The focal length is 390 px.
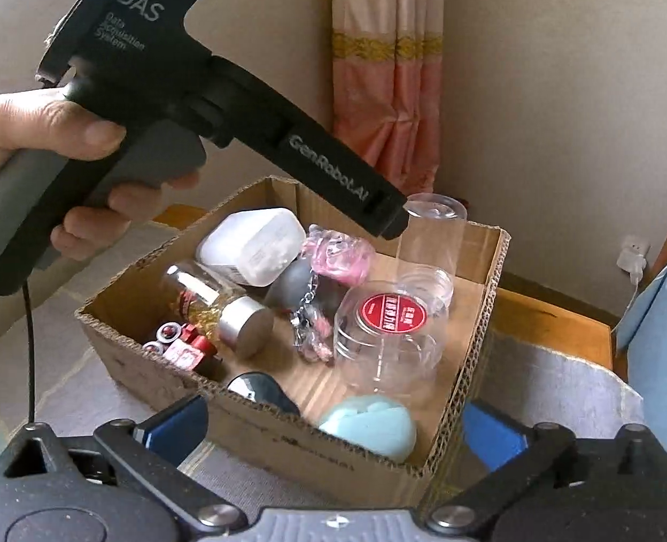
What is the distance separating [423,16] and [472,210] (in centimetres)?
63.2

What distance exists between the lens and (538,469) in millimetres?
64

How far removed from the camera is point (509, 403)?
26.9cm

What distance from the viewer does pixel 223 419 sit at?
0.207 meters

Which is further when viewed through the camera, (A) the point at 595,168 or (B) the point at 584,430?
(A) the point at 595,168

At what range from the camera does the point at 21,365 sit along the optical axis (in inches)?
11.30

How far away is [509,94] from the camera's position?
914 millimetres

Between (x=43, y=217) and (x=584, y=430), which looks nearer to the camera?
(x=43, y=217)

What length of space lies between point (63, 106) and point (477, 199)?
1.162 metres

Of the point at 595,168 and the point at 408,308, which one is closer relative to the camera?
the point at 408,308

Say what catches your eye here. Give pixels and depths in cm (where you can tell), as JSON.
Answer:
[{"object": "cardboard box", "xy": [457, 397]}, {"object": "pink keychain case", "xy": [337, 256], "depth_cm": 28.9}, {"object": "mint earbud case", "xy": [369, 425], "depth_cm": 20.4}, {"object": "red-lidded clear tub", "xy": [393, 315]}, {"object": "white bottle", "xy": [254, 246], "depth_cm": 29.1}, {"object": "gold-filled bottle", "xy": [222, 310], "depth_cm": 27.3}]

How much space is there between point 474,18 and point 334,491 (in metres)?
1.083

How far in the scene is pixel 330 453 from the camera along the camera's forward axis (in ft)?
0.565

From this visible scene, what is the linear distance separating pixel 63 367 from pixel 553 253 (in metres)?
1.211

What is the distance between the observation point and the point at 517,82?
2.904ft

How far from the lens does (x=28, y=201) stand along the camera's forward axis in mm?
110

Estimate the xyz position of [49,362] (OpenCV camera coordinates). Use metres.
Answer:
(-0.263, 0.078, 0.293)

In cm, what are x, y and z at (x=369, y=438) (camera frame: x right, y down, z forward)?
(1.9, 8.9, 19.9)
